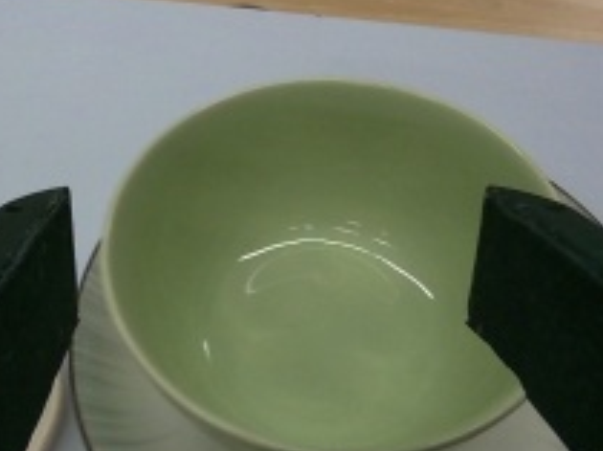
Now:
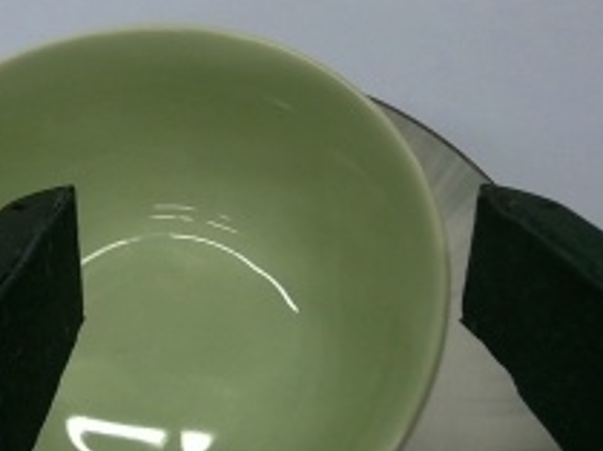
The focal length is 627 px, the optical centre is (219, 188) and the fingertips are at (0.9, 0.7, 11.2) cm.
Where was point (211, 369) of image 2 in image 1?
[361, 345]
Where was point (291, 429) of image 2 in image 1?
[430, 393]
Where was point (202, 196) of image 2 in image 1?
[358, 213]
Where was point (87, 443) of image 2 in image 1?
[264, 392]
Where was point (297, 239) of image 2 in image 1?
[437, 249]
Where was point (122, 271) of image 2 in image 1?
[287, 267]
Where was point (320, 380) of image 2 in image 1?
[454, 358]
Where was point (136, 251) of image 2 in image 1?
[298, 252]
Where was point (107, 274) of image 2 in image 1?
[275, 268]
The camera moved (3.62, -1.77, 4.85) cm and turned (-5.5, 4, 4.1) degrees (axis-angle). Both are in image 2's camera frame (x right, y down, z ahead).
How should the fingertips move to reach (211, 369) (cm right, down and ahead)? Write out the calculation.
Same point in image 1: (361, 345)
Lens distortion: small
With the camera's turn undone = (361, 345) rotated by (5.5, -4, -4.1) degrees = (322, 272)
Disparity in x = 322 - 211 = 111 px
Pixels from centre = 322 - 219 = 103 px
Depth = (focal length * move right - pixels from centre * move ahead) / disparity = (627 * 3.62 - 103 * 4.85) / 111 = (2269.74 - 499.55) / 111 = 1770.19 / 111 = 15.9 cm
Right of the camera = (x - centre x) * depth / focal length = (211 - 219) * 15.9 / 627 = -0.2 cm
Down from the camera = (y - centre y) * depth / focal length = (369 - 188) * 15.9 / 627 = 4.6 cm
Offset = (right, down, depth) - fingertips = (-0.2, 4.6, 15.9) - (0.9, 0.7, 11.2) = (-1.1, 3.9, 4.7) cm
Between the fingers? no
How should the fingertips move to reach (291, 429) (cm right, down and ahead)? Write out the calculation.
Same point in image 1: (430, 393)
Lens distortion: small
With the camera's turn undone = (430, 393) rotated by (5.5, -4, -4.1) degrees = (389, 311)
Disparity in y = 311 - 429 = -118 px
Pixels from centre = 311 - 188 = 123 px
Depth = (focal length * move down - pixels from centre * move ahead) / disparity = (627 * (-1.77) - 123 * 4.85) / (-118) = (-1109.79 - 596.55) / (-118) = -1706.34 / (-118) = 14.5 cm
Right of the camera = (x - centre x) * depth / focal length = (291 - 219) * 14.5 / 627 = 1.7 cm
Down from the camera = (y - centre y) * depth / focal length = (429 - 188) * 14.5 / 627 = 5.6 cm
Offset = (right, down, depth) - fingertips = (1.7, 5.6, 14.5) - (0.9, 0.7, 11.2) = (0.8, 4.9, 3.3) cm
Between the fingers? no
